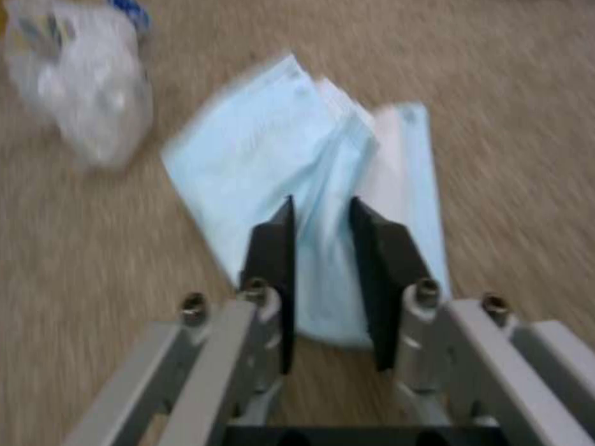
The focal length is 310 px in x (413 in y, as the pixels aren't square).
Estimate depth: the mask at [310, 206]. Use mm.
143 mm

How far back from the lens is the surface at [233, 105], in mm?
172 mm

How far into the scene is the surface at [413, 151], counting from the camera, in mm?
155 mm

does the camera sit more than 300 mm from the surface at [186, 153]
no

